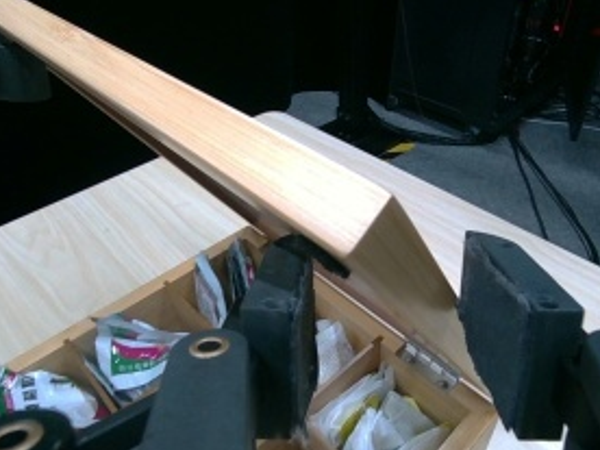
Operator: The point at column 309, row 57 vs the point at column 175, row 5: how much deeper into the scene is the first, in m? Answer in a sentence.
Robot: The point at column 309, row 57 is more remote from the camera than the point at column 175, row 5 by 0.573 m.
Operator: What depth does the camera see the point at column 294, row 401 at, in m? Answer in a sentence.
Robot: The depth of the point at column 294, row 401 is 0.075 m.
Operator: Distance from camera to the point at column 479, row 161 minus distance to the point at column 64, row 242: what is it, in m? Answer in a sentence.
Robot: The difference in camera distance, the point at column 479, row 161 minus the point at column 64, row 242, is 1.152 m.
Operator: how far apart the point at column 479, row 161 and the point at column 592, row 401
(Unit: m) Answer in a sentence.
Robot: Between the point at column 479, row 161 and the point at column 592, row 401, the distance is 1.728 m.
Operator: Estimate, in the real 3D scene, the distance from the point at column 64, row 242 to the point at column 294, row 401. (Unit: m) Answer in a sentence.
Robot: The straight-line distance between the point at column 64, row 242 and the point at column 294, row 401 is 0.491 m.
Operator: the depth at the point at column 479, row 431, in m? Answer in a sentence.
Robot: From the lens, the point at column 479, row 431 is about 0.238 m away.
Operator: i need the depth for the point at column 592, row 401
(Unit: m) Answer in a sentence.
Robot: In camera coordinates, the point at column 592, row 401 has a depth of 0.060 m.
